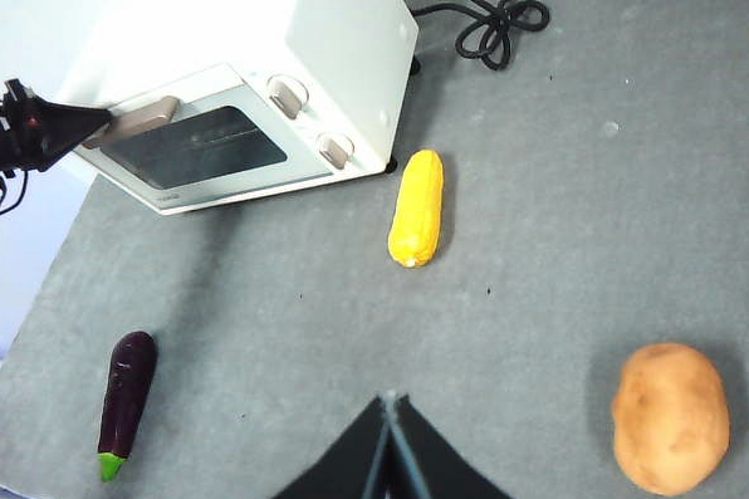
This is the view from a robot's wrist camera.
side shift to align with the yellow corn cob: 2.2 centimetres right
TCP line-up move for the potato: 15.8 centimetres right, then 10.8 centimetres down
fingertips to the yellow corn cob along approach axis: 40.7 centimetres
